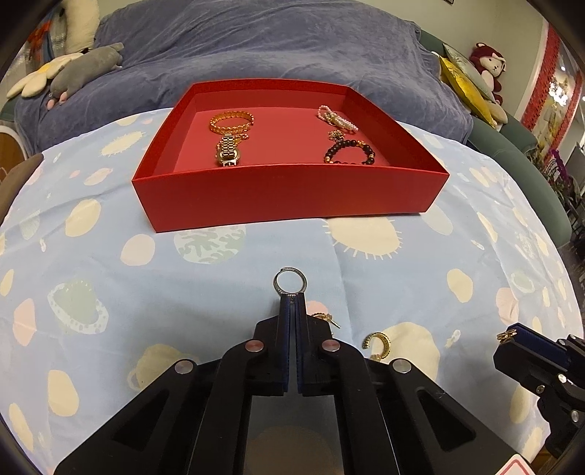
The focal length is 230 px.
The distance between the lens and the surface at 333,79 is 0.623 meters.
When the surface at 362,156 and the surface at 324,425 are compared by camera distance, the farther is the surface at 362,156.
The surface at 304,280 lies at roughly 0.140 meters from the camera.
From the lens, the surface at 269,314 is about 0.123 meters away.
